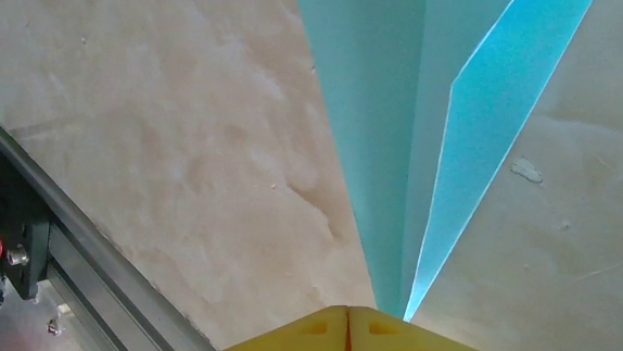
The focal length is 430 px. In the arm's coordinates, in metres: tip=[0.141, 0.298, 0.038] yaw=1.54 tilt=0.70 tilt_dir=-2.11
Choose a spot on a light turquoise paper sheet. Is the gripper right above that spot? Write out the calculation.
Light turquoise paper sheet: at (442, 9)
Where the gripper would land: (413, 284)
Offset right in the image ≈ 0.006 m
Offset up in the image ≈ 0.072 m
Image right, in the arm's axes = (cos(yaw), sin(yaw)) = (cos(1.54), sin(1.54)) = (0.031, 1.000)
Image up, in the arm's axes = (-sin(yaw), cos(yaw)) = (-1.000, 0.031)
Move = offset right · image right + offset up · image up = 0.006 · (0.031, 1.000) + 0.072 · (-1.000, 0.031) = (-0.072, 0.008) m
Goal = tip + move = (0.141, 0.298) + (-0.072, 0.008) = (0.069, 0.306) m
Length of the move = √((-0.072)² + 0.008²) = 0.072 m
Lined up (within 0.02 m)? 0.072 ≥ 0.02, so no
